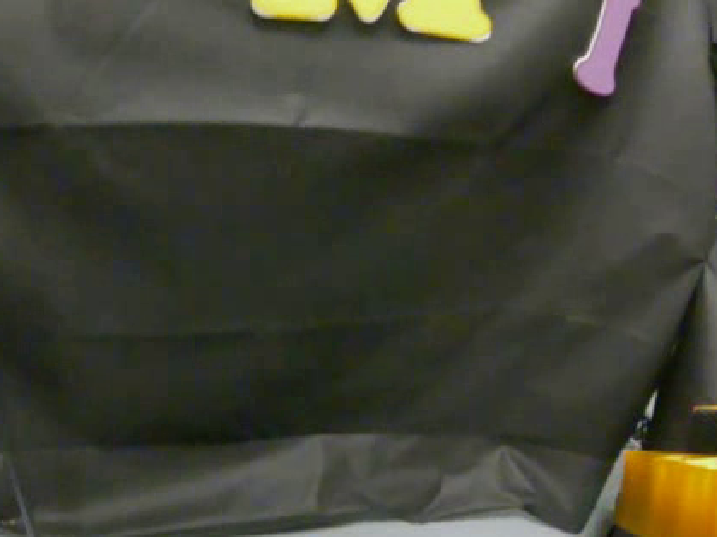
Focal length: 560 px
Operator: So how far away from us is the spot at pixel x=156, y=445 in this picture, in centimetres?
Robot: around 92.0 cm
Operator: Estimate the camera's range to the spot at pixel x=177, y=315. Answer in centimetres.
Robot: around 76.9 cm
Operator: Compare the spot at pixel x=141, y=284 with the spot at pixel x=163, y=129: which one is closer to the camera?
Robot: the spot at pixel x=163, y=129
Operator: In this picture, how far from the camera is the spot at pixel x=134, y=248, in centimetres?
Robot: around 69.1 cm
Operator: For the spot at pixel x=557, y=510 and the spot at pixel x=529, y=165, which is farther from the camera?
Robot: the spot at pixel x=557, y=510
